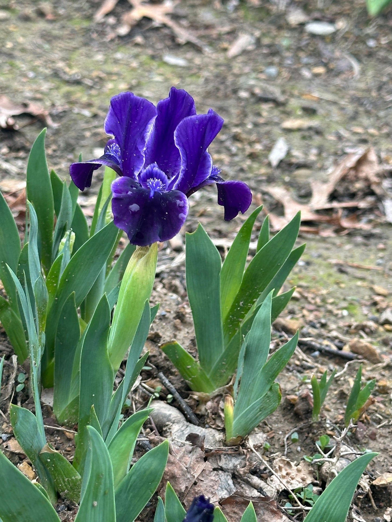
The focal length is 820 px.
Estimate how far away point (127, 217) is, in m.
0.260
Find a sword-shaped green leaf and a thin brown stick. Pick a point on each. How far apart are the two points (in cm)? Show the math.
Sword-shaped green leaf: pixel (94, 375), depth ≈ 27.4 cm
Thin brown stick: pixel (277, 477), depth ≈ 31.7 cm
Offset in the image plane ≈ 8.0 cm
Depth offset = 31.7 - 27.4 = 4.3 cm
Distance = √(offset in the image plane² + depth offset²) = √(8.0² + 4.3²) = 9.1 cm
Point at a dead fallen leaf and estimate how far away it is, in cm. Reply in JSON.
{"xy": [322, 192], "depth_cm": 52.5}
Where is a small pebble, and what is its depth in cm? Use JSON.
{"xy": [320, 28], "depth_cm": 73.4}
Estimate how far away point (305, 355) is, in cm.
39.8
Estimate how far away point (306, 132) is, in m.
0.602
